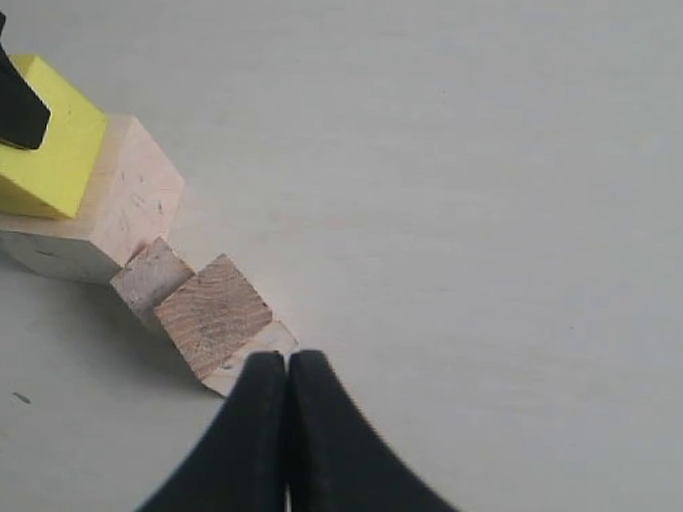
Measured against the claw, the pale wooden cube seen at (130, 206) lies left.
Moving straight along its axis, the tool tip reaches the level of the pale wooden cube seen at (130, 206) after 260 mm.
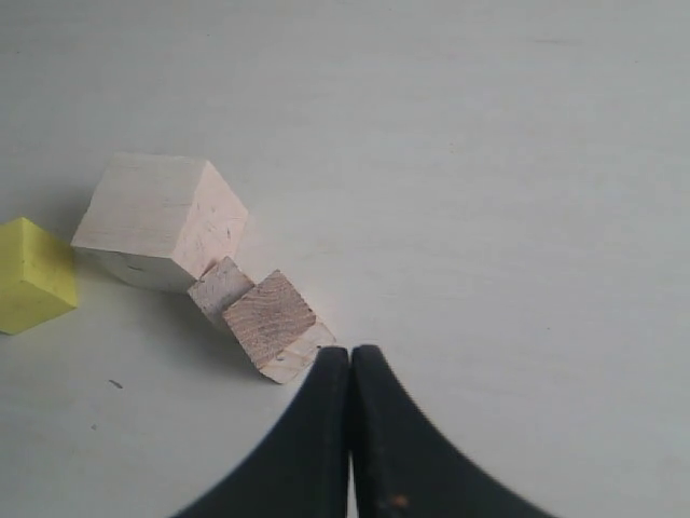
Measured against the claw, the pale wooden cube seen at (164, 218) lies left.
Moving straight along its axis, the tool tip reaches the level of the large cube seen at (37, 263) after 279 mm.
